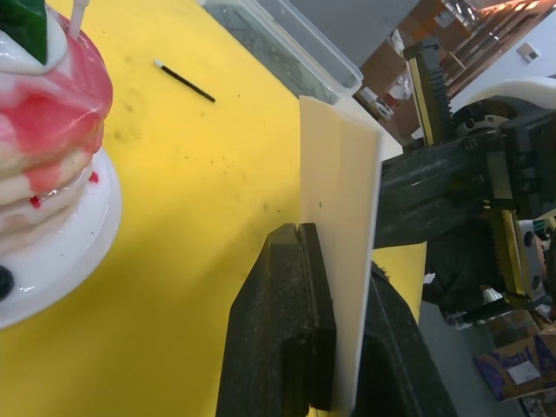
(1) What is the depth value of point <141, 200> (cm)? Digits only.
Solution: 17.8
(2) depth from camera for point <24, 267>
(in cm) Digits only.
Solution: 11.6
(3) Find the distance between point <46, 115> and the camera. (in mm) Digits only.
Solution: 96
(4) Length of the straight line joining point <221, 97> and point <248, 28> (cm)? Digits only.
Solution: 15.6
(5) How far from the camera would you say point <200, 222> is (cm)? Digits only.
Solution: 19.3
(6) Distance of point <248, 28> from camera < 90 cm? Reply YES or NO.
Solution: YES
